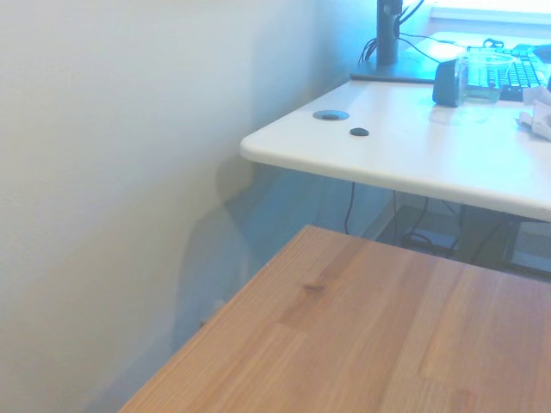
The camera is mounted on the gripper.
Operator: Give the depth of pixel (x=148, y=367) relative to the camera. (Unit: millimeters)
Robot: From where the picture was taken, pixel (x=148, y=367) is about 825 millimeters away.
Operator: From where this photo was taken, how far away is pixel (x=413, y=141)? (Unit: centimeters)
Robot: The estimated depth of pixel (x=413, y=141) from the camera is 80.4 centimeters.
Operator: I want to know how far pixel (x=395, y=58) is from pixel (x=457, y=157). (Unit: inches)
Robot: The segment joining pixel (x=395, y=58) and pixel (x=457, y=157) has a length of 23.2 inches.
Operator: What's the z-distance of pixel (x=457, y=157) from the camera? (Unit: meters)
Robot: Seen from the camera, pixel (x=457, y=157) lies at a depth of 0.746 meters.
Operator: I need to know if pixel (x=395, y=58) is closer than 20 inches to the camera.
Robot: no
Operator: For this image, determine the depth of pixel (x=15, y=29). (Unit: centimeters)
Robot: From the lens, pixel (x=15, y=29) is about 50.8 centimeters away.
